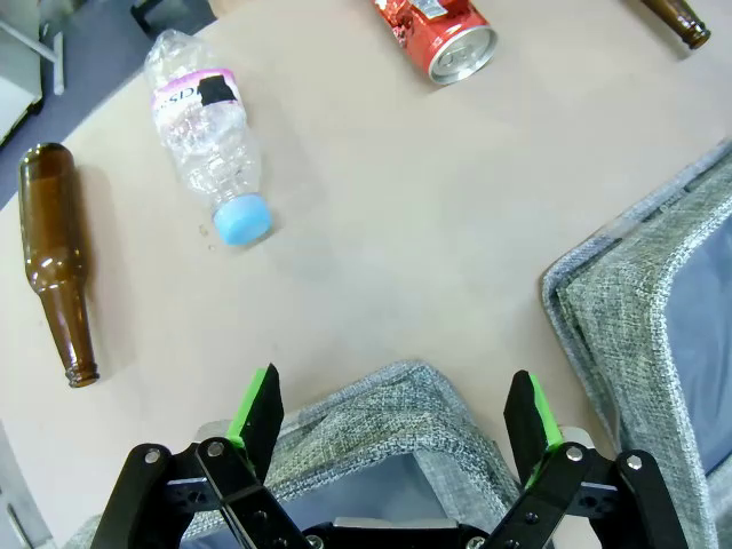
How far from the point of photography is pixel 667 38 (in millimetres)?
225

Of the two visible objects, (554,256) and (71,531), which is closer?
(554,256)

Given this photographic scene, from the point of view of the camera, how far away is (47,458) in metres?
0.279

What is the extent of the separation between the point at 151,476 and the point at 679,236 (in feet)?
0.609

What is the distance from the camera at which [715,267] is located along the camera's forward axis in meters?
0.203

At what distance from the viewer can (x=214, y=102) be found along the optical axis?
0.738 ft

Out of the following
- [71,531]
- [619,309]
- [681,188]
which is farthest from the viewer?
[71,531]

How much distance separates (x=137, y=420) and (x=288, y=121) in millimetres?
241

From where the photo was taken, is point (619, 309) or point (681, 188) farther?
point (681, 188)

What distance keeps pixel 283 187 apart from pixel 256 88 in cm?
8.2

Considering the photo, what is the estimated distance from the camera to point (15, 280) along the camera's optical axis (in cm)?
29.8

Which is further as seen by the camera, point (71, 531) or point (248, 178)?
point (71, 531)

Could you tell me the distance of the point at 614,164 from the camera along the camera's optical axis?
0.747 ft

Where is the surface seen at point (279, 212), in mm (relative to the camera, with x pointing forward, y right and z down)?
(259, -55, -44)

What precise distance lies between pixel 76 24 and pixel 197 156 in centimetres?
213.7

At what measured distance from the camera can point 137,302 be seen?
0.271 metres

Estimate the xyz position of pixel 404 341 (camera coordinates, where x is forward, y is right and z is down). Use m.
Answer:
(0.240, 0.022, 0.036)

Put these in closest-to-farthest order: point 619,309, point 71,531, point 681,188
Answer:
1. point 619,309
2. point 681,188
3. point 71,531

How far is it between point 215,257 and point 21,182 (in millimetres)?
194

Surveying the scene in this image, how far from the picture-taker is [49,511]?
0.906 ft

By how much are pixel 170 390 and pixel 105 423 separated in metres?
0.078

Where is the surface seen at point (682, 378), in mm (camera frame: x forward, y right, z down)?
(202, 199, 61)

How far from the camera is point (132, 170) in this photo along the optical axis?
0.924 ft
